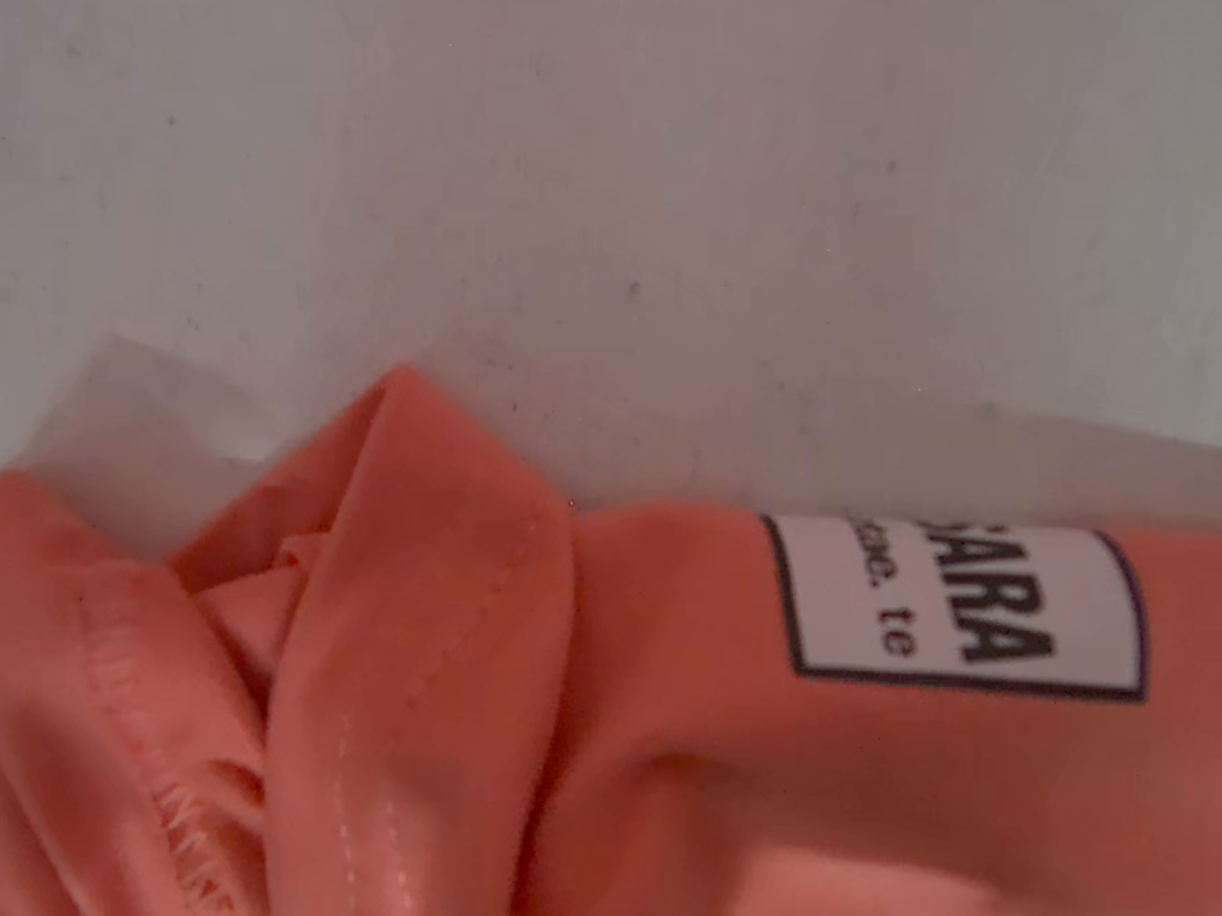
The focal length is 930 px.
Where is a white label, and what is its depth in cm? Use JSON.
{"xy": [965, 606], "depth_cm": 9.5}
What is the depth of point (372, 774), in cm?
9.1
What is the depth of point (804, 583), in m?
0.10
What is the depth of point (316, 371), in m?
0.10
